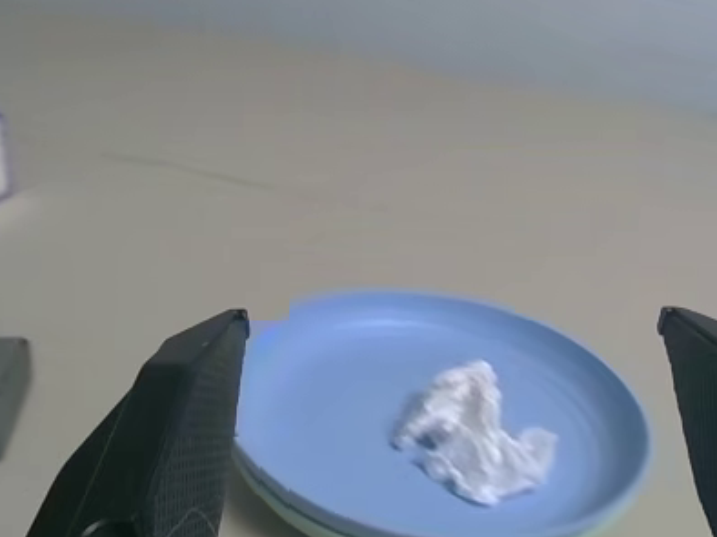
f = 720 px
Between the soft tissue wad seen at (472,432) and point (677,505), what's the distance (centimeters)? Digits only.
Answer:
11.4
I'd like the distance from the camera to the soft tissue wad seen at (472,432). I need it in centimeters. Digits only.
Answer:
32.2
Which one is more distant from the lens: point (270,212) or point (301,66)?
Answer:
point (301,66)
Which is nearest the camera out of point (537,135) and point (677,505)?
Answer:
point (677,505)
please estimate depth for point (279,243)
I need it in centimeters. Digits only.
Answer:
53.4
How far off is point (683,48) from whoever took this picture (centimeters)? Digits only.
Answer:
108.8
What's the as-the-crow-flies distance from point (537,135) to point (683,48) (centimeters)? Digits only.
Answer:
37.4
